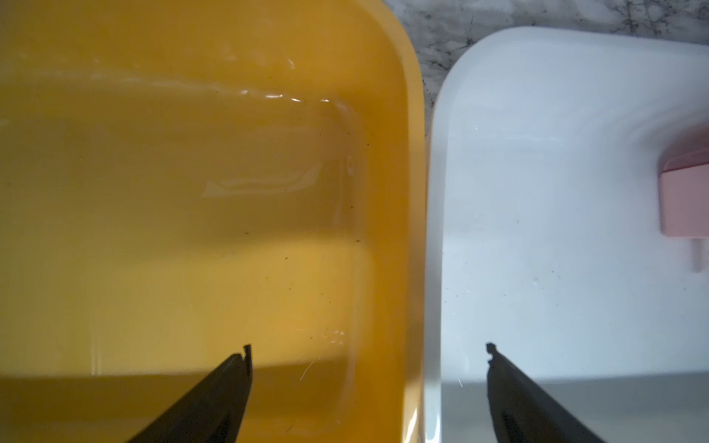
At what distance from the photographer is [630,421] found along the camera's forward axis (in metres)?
0.19

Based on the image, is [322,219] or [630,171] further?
[630,171]

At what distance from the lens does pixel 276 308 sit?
16.6 centimetres

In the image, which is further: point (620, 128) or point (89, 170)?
point (620, 128)

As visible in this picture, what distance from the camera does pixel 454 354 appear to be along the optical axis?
0.583 feet

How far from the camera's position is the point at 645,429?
0.641 feet

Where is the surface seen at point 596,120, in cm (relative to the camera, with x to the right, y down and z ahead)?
(16.4, -6.9, 17.2)

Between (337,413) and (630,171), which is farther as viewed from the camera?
(630,171)

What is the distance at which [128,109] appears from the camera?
15.4 centimetres

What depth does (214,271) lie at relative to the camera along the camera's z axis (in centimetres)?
16.1

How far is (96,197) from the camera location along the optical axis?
0.499ft

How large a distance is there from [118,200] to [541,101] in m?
0.27

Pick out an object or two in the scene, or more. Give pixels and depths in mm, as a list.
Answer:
- bare yellow box (192, 230): 159 mm

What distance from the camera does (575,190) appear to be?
188 mm

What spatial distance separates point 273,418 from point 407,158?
17.5 cm

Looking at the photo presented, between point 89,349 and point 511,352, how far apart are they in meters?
0.28

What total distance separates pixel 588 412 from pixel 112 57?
1.294 ft

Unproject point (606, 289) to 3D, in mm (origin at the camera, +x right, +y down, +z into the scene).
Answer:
(189, 47, 191)
